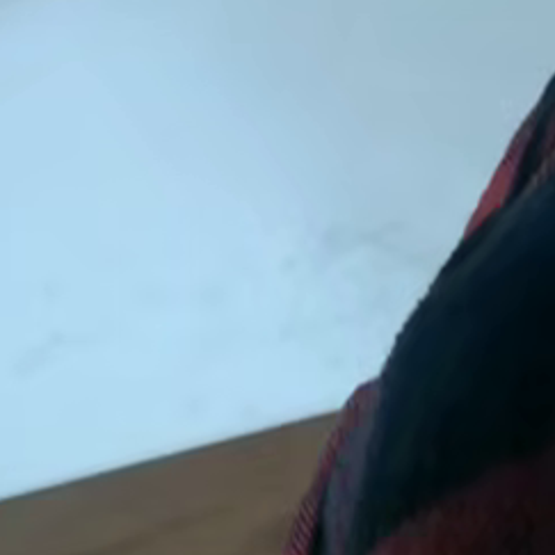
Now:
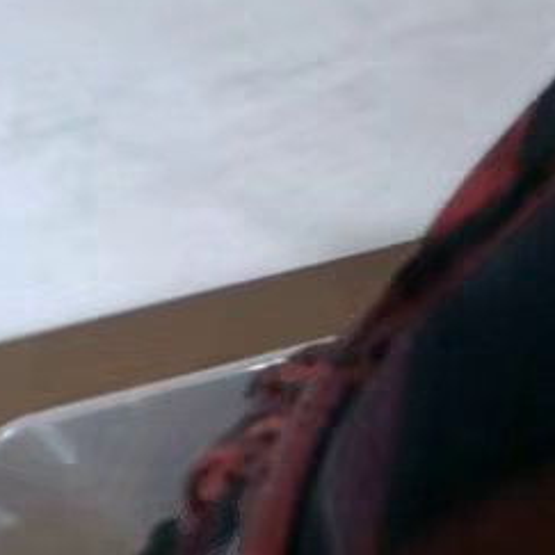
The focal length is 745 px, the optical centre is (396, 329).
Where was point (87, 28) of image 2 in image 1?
[406, 152]
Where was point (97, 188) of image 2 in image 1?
[397, 289]
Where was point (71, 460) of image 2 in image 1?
out of view
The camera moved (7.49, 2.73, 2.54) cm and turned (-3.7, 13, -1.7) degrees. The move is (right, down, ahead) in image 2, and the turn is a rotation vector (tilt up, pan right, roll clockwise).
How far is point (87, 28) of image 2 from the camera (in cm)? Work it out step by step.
Match in image 1: (406, 152)
Lens distortion: small
Without the rotation = (406, 152) rotated by (3.7, -13, 1.7) degrees = (239, 93)
Shift in x = 239 − 87 = 152 px
Pixels from centre = 239 − 396 = -157 px
Depth = (focal length × move right − pixels from centre × move ahead) / shift = (745 × 7.49 − (-157) × 2.54) / 152 = (5580.05 − (-398.78)) / 152 = 5978.83 / 152 = 39.3 cm
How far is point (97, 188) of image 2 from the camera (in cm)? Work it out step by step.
Match in image 1: (397, 289)
Lens distortion: small
Without the rotation = (397, 289) rotated by (3.7, -13, 1.7) degrees = (227, 236)
Shift in x = 227 − 97 = 130 px
Pixels from centre = 227 − 396 = -169 px
Depth = (focal length × move right − pixels from centre × move ahead) / shift = (745 × 7.49 − (-169) × 2.54) / 130 = (5580.05 − (-429.26)) / 130 = 6009.31 / 130 = 46.2 cm
